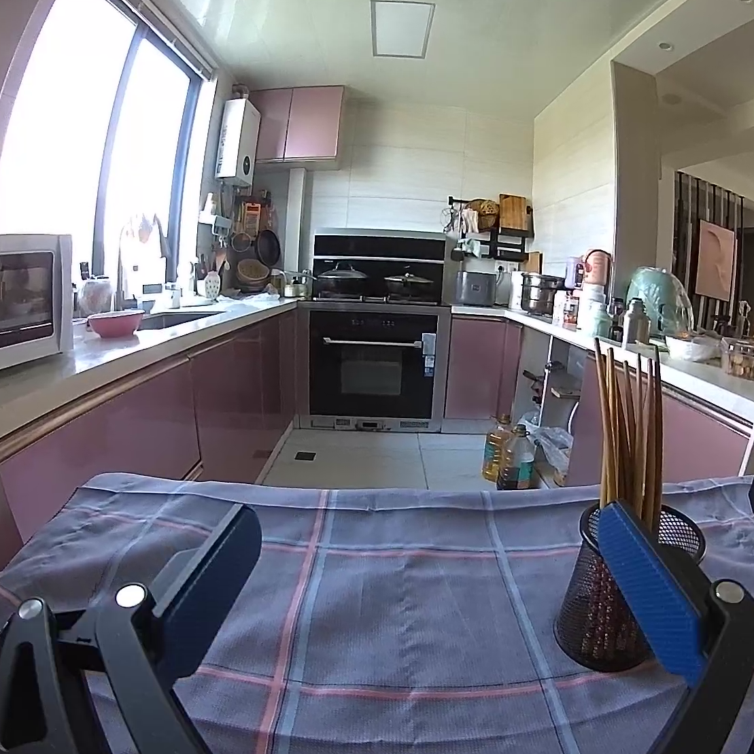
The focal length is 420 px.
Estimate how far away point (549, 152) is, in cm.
245.6
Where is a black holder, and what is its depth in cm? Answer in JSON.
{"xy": [596, 630], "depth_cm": 22.3}
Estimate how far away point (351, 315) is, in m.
2.383
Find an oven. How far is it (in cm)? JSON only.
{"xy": [377, 360], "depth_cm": 246.7}
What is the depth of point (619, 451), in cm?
27.8
